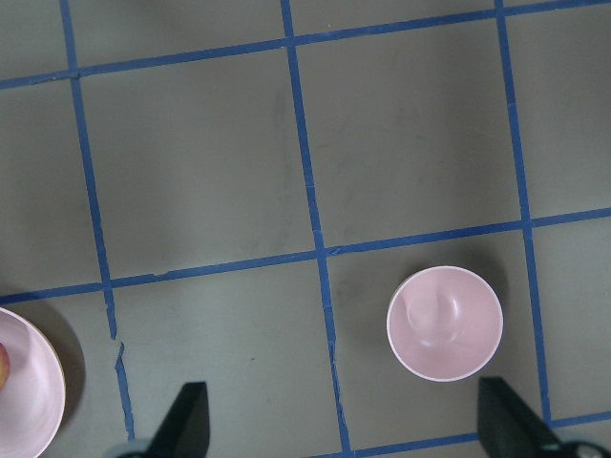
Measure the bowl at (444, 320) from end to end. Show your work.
Physical size ≈ 12.0 cm
Endpoints: (444, 266), (444, 381)
Apparent size = 381 - 266 = 115 px
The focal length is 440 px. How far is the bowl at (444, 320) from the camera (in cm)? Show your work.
Distance = focal length * physical size / apparent size = 440 * 12.0 / 115 = 45.9 cm
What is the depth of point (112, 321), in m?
0.50
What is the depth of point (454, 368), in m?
0.47
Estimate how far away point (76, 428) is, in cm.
50.9
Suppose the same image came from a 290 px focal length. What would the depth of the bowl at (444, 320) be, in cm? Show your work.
Distance = focal length * physical size / apparent size = 290 * 12.0 / 115 = 30.3 cm
